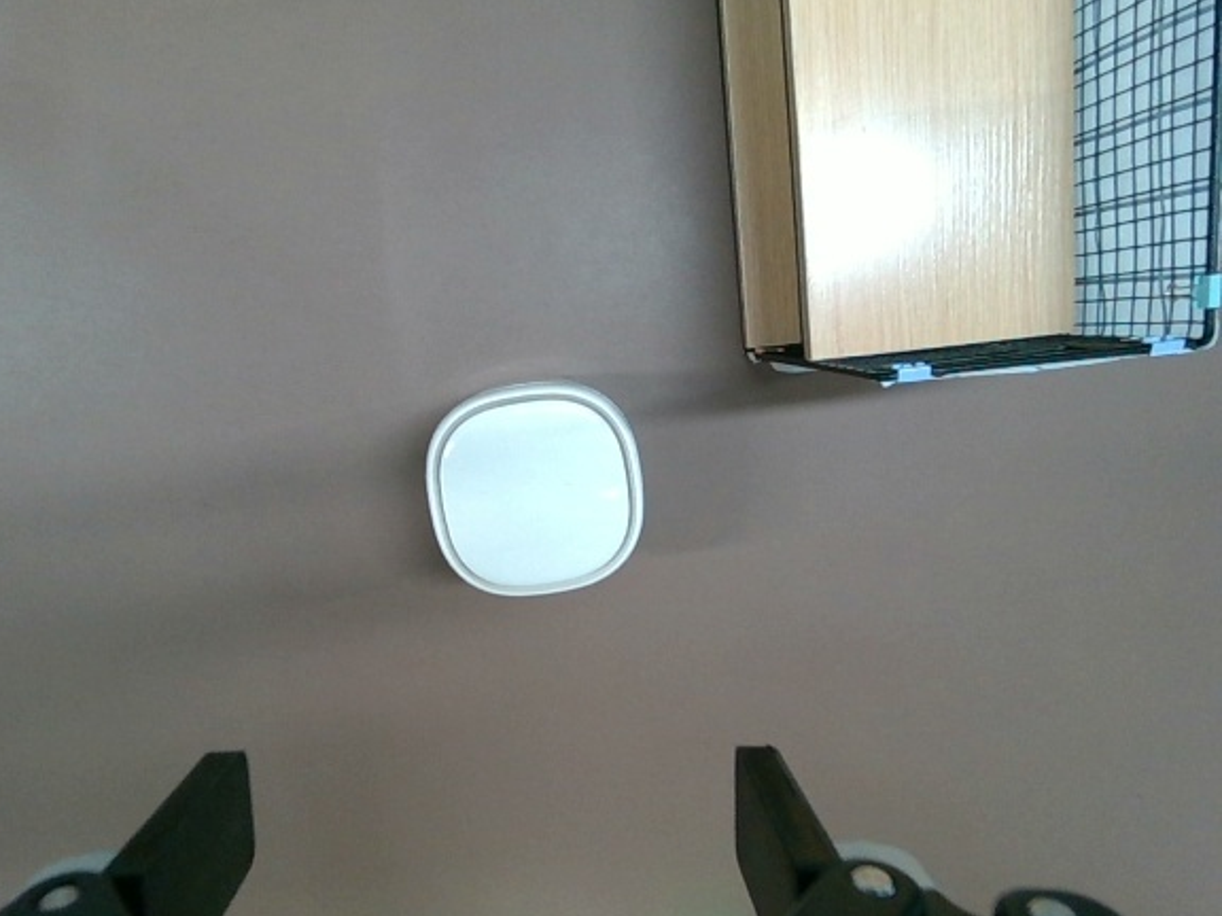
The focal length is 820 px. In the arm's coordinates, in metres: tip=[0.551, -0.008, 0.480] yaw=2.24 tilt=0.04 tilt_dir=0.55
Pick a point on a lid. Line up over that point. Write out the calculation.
Lid: at (531, 467)
Going straight down, the gripper lands at: (541, 451)
Offset right in the image ≈ -0.007 m
Offset up in the image ≈ -0.010 m
Image right, in the arm's axes = (cos(yaw), sin(yaw)) = (cos(2.24), sin(2.24)) = (-0.620, 0.784)
Image up, in the arm's axes = (-sin(yaw), cos(yaw)) = (-0.784, -0.620)
Move = offset right * image right + offset up * image up = -0.007 * (-0.620, 0.784) + (-0.010) * (-0.784, -0.620) = (0.012, 0.001) m
Goal = tip + move = (0.551, -0.008) + (0.012, 0.001) = (0.563, -0.007) m
Length of the move = sqrt(0.012^2 + 0.001^2) = 0.012 m
Already lined up (within 0.02 m)? 0.012 < 0.02, so yes
